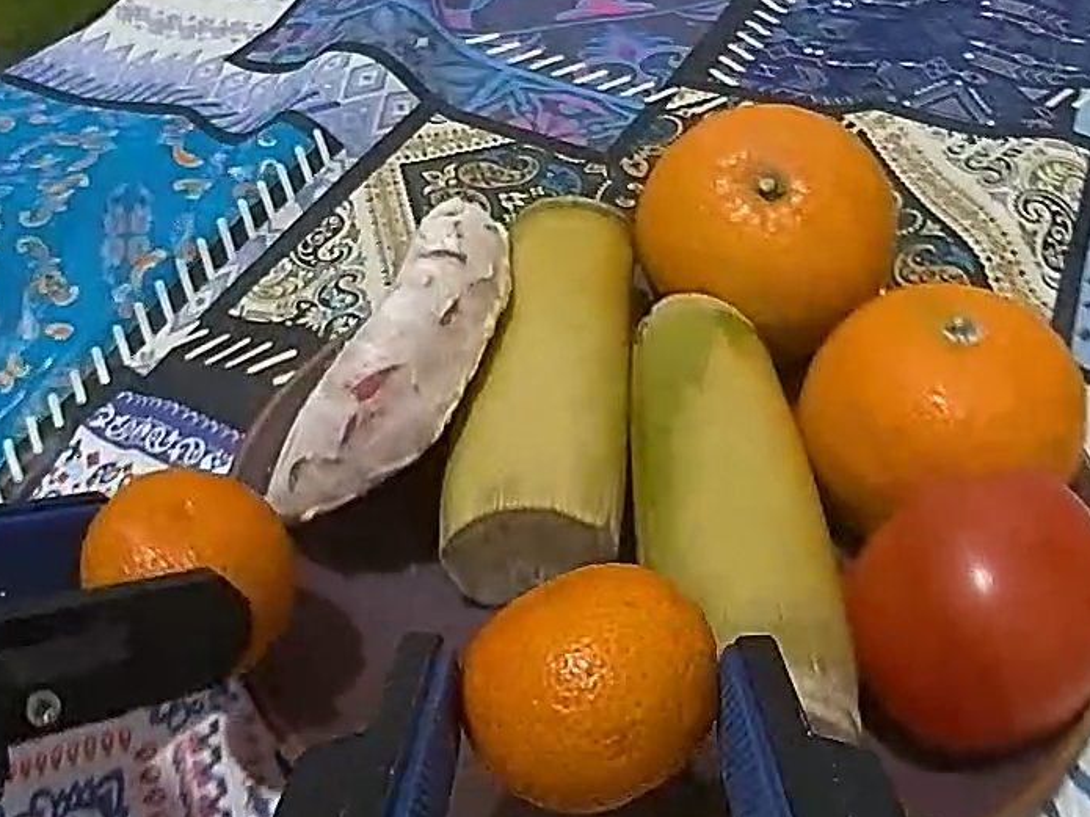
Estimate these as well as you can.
<question>Is it wrong to say the small orange at 585,684 isn't to the left of the tomato at 985,599?</question>
<answer>yes</answer>
<question>Asked which side of the tomato at 985,599 the small orange at 585,684 is on, which answer would be a lie, left or right?</question>
<answer>right</answer>
